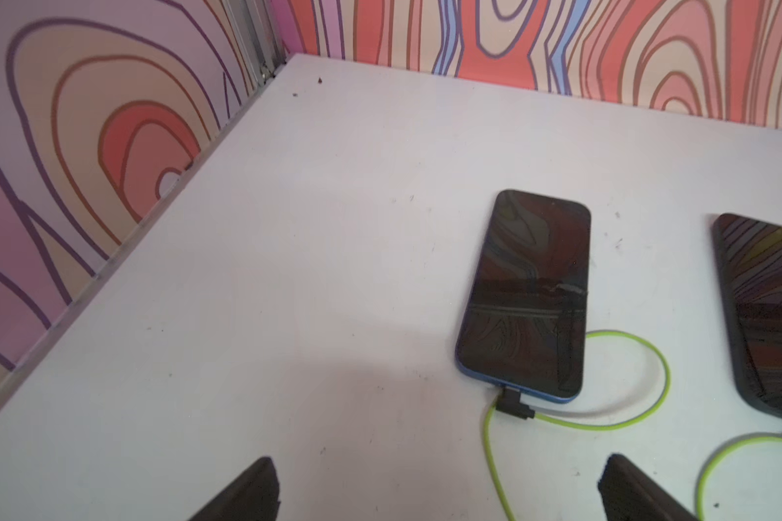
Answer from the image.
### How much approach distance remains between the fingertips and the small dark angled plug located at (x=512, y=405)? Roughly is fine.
About 7 cm

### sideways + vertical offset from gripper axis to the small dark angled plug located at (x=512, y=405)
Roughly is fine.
Right: 4 cm; down: 4 cm

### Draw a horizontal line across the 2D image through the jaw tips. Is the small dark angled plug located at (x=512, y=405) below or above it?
Above

